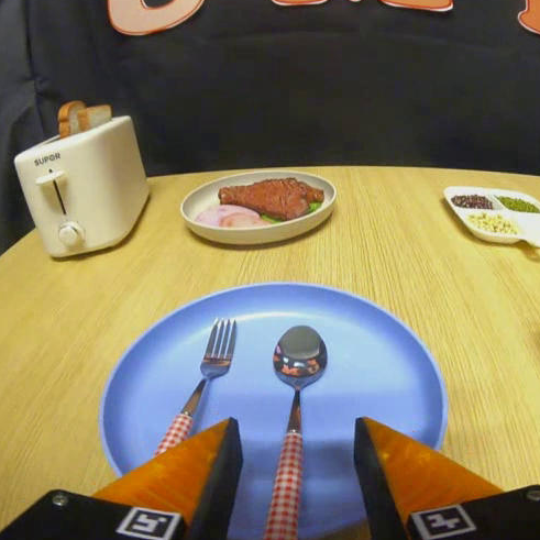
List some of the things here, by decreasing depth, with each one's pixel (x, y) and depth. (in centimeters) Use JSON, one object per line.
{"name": "white divided plate", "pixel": [205, 196], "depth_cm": 48.8}
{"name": "brown cooked meat", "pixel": [284, 199], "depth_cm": 44.2}
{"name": "bread slice", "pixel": [74, 118], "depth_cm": 35.6}
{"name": "white toaster", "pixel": [85, 191], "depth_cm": 35.0}
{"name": "fork with checkered handle", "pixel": [218, 354], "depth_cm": 24.3}

